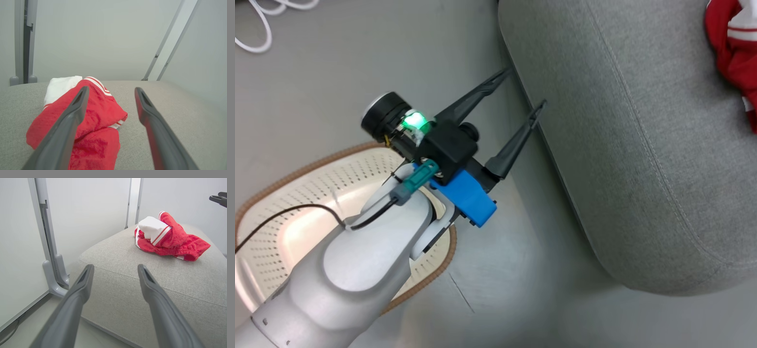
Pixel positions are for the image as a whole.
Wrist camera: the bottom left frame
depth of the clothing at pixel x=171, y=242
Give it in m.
approx. 0.306 m

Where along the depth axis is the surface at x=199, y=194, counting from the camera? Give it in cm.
approx. 101.3 cm

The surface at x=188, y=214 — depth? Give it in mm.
approx. 1128 mm

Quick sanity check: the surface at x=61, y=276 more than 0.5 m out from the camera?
yes

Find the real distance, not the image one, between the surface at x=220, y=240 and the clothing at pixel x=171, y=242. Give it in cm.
approx. 125.9 cm

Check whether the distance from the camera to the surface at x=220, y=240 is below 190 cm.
yes

